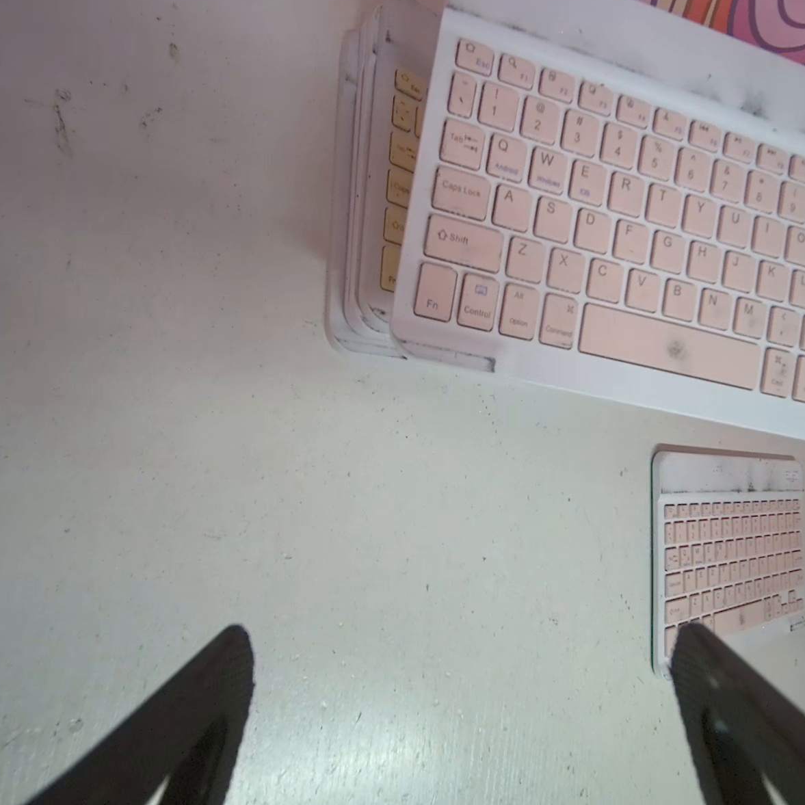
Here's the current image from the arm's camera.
remaining gripper advance to the white keyboard seen at <648, 250>? 12.6 cm
In the tool frame, what is the left/right and up/down move toward the white keyboard seen at <648, 250>? right by 7.5 cm and up by 5.3 cm
